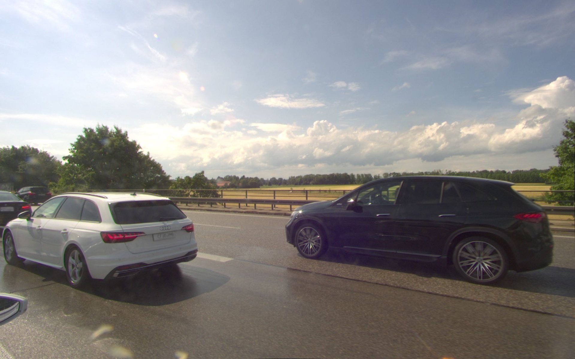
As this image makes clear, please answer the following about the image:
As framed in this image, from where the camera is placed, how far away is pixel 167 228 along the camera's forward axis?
15.2 ft

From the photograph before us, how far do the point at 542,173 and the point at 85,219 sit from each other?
24.3 m

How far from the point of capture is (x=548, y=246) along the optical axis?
4.09 metres

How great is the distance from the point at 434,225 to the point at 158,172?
134 ft

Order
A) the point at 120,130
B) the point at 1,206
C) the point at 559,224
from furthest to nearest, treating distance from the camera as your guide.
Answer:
the point at 120,130
the point at 1,206
the point at 559,224

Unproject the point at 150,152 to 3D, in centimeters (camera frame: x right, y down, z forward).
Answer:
(-1932, -438, 4123)

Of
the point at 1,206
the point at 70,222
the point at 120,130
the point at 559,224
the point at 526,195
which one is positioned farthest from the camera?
the point at 120,130

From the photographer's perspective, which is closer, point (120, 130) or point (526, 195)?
point (526, 195)

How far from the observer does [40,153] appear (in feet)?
176

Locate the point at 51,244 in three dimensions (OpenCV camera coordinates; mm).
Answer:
(-3897, 942, 4838)

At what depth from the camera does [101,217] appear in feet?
14.4

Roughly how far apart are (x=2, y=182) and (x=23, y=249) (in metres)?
62.8

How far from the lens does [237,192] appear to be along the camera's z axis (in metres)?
20.4

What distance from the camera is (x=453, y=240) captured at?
4.67m

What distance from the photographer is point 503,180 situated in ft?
15.1

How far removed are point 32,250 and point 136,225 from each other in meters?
2.60

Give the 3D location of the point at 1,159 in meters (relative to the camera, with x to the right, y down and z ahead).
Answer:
(-50.03, -4.34, 51.28)

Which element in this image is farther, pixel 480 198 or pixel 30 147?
pixel 30 147

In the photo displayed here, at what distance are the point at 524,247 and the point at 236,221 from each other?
1048 cm

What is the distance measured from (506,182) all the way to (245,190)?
16565mm

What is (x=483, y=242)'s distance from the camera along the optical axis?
4459 mm

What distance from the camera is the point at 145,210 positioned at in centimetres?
522

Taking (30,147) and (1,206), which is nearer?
(1,206)
